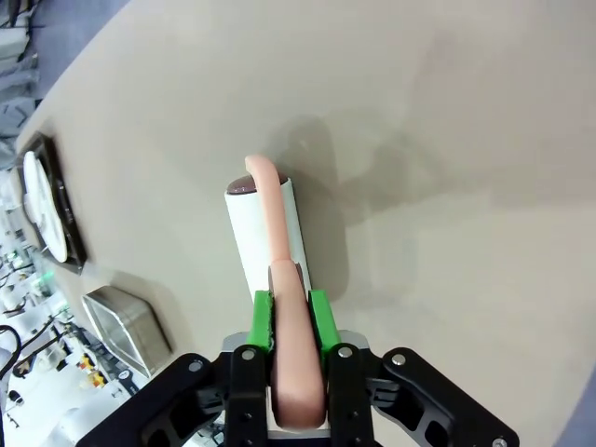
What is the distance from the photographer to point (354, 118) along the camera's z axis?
0.194 m

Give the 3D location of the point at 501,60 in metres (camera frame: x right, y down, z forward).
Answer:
(0.104, -0.086, 0.136)

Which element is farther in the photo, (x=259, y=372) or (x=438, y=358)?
(x=438, y=358)

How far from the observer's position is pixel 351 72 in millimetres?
183

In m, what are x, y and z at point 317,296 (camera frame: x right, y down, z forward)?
(0.009, 0.032, 0.159)

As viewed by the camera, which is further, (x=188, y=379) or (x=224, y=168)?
(x=224, y=168)

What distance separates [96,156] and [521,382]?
52.3 cm

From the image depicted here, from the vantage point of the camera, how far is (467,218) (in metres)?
0.180

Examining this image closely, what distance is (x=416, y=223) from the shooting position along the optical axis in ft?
0.655

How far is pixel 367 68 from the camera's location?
6.97 inches

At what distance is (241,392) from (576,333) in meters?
0.212

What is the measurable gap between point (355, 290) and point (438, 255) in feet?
0.232

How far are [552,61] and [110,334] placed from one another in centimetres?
70.0

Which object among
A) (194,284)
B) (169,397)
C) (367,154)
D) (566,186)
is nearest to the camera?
(169,397)

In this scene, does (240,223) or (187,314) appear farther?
(187,314)

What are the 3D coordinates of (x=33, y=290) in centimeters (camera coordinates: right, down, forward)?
(-206.3, 47.6, 202.4)

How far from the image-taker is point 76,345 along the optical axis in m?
1.844

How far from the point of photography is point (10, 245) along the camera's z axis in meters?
2.817

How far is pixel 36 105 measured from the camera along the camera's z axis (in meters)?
1.194

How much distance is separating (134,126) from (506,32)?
336 millimetres

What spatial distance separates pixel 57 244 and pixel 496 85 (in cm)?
82.5

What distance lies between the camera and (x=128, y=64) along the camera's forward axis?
0.942ft

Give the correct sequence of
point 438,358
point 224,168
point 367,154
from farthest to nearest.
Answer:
point 224,168 → point 438,358 → point 367,154
